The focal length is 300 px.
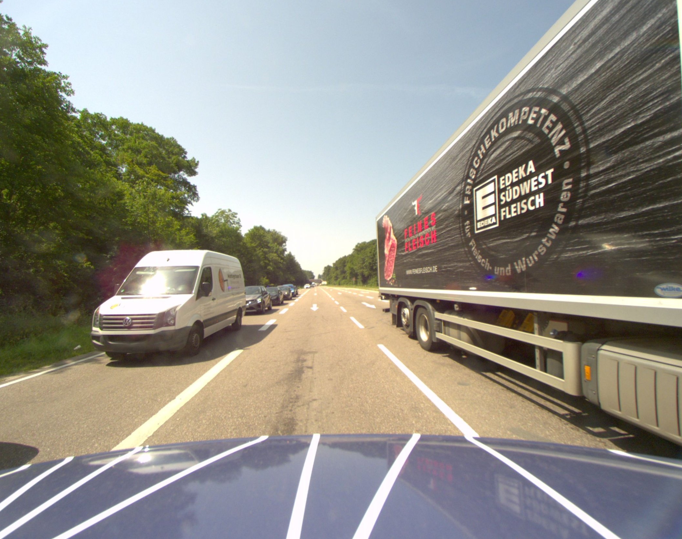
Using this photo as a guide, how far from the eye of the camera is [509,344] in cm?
478

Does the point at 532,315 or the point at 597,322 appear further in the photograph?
the point at 532,315

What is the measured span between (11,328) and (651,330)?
477 inches

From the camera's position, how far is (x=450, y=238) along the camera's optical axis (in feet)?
16.0

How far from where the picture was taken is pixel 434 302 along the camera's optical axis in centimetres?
570

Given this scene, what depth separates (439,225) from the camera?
5.29m

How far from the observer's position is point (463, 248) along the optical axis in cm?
456

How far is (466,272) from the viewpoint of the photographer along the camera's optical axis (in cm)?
452

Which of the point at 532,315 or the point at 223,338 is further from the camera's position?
the point at 223,338

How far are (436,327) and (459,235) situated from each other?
76.1 inches

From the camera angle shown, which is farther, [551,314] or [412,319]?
[412,319]

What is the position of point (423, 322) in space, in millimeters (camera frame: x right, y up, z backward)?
(1780, -1178, -6613)

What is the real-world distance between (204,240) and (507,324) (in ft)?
130

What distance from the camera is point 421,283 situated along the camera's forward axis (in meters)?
6.32

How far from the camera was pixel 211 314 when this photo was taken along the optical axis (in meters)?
7.41

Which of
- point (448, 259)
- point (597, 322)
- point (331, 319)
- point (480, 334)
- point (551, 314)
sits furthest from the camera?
point (331, 319)

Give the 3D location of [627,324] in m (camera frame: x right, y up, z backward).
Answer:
(2.08, -0.41, -2.32)

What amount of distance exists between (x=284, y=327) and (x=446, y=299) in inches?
298

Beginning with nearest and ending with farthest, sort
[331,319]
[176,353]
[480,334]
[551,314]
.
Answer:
1. [551,314]
2. [480,334]
3. [176,353]
4. [331,319]

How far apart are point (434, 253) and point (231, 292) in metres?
6.54

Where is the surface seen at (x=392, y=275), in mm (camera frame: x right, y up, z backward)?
(1443, -179, -8679)

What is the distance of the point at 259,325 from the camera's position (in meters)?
12.4

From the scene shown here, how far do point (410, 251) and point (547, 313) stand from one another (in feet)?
13.3
